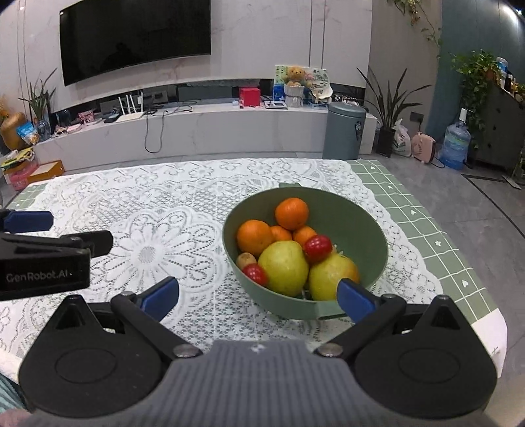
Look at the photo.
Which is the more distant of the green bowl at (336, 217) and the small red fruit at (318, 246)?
the green bowl

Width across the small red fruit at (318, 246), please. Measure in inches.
1.4 inches

